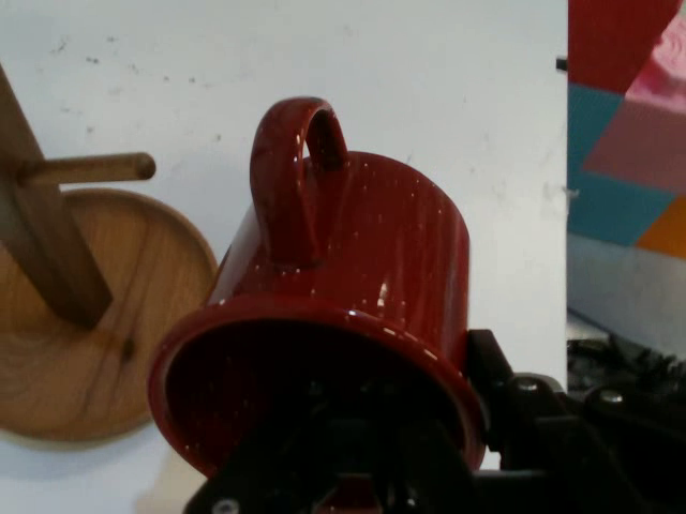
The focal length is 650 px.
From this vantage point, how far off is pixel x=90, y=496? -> 317 mm
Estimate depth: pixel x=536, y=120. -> 468 mm
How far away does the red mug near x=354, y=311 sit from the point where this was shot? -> 132 mm
